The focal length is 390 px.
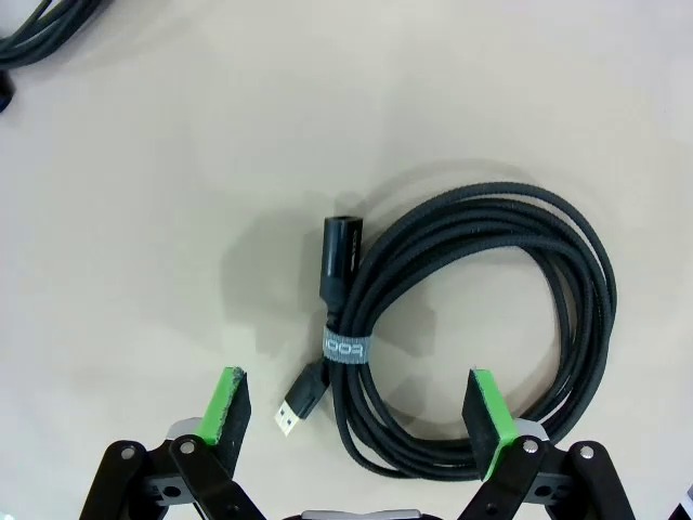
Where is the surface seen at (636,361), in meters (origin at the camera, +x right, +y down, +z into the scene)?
(0.159, 0.052, 0.171)

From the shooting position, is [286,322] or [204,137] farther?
[286,322]

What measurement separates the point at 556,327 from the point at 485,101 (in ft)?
0.346

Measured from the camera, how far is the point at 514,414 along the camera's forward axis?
7.07 inches

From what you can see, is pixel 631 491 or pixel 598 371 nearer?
pixel 598 371

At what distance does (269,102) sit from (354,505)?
0.216m

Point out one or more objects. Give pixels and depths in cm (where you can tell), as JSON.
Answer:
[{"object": "loose plug", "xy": [290, 416], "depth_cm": 17.6}, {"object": "bench", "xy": [142, 163], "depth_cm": 14.2}, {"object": "coiled cable", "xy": [493, 202]}]

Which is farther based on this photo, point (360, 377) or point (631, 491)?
point (631, 491)

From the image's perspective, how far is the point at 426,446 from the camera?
0.167 metres

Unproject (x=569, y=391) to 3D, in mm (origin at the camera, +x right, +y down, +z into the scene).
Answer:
(106, 60, 162)

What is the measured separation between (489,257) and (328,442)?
12.0 centimetres

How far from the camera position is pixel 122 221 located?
149 mm

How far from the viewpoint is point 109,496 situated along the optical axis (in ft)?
0.224

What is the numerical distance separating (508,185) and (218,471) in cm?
13.1

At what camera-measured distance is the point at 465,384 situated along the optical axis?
173 mm

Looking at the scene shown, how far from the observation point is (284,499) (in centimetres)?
20.3

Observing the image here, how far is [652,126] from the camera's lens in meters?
0.131

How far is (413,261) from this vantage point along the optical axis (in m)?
0.140
